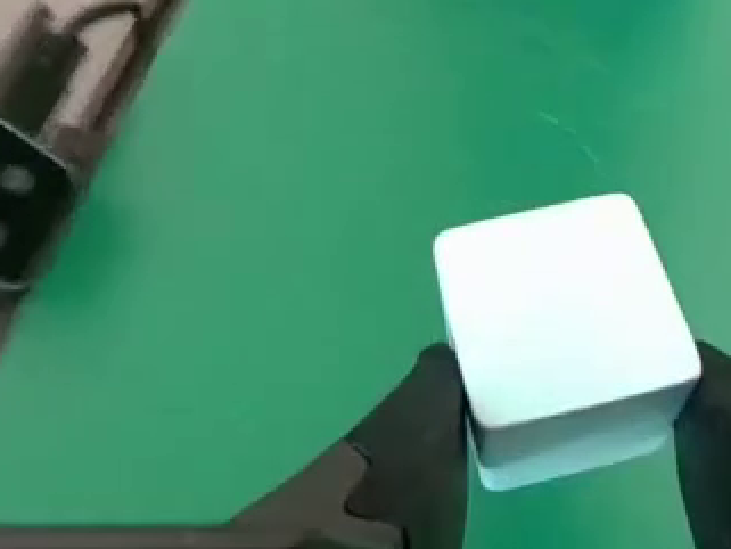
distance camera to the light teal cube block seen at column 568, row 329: 92 mm.
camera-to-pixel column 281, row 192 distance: 244 mm.
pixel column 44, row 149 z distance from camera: 242 mm.
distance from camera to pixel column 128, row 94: 273 mm.
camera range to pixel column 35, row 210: 246 mm.
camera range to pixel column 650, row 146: 219 mm.
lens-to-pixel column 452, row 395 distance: 87 mm.
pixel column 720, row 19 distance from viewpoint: 226 mm.
